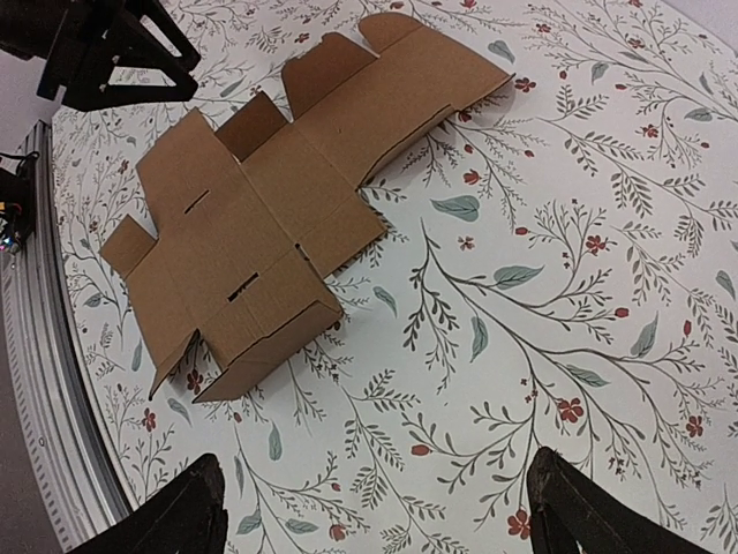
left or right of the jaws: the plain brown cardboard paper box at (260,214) Left
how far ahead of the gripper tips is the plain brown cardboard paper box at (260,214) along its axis 23.2 cm
